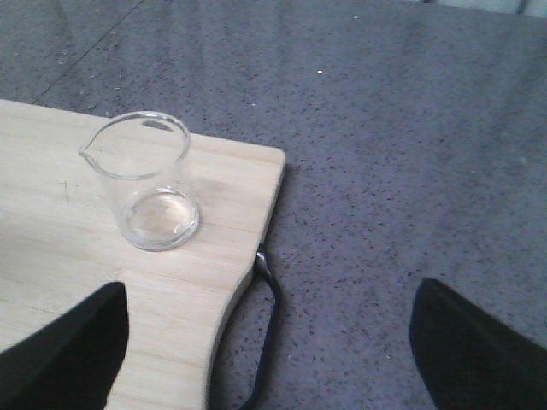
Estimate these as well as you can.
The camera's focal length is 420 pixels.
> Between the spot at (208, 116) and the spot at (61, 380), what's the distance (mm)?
282mm.
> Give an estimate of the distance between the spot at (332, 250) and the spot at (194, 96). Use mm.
191mm.
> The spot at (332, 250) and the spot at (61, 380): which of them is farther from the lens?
The spot at (332, 250).
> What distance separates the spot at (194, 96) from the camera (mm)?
362mm.
